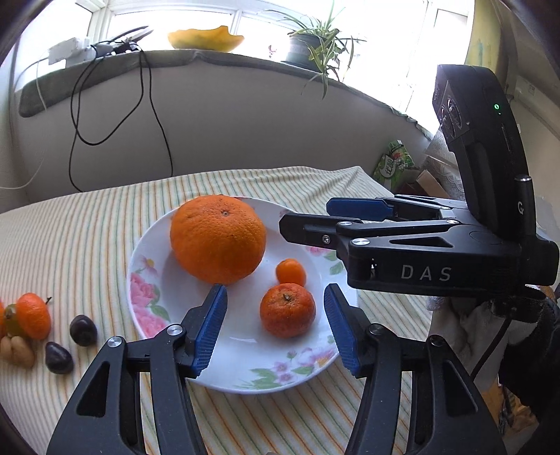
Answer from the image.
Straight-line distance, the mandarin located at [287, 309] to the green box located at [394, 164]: 787mm.
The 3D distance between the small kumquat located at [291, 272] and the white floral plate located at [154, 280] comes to 107mm.
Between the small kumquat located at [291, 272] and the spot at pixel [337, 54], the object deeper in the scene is the spot at pixel [337, 54].
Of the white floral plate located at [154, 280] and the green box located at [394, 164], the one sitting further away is the green box.
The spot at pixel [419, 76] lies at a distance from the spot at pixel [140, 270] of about 2301mm.
